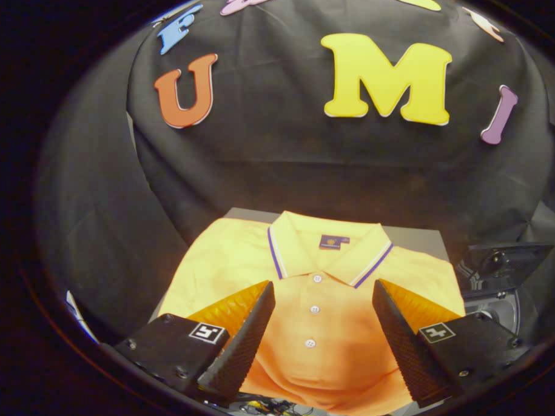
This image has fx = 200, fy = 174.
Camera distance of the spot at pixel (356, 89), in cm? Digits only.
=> 38.7
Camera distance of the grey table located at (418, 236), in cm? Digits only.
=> 23.5
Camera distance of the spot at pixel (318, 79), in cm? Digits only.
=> 39.8
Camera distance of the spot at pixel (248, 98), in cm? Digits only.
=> 48.4
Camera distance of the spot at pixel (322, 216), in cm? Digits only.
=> 72.7
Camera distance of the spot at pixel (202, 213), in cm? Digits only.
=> 88.0
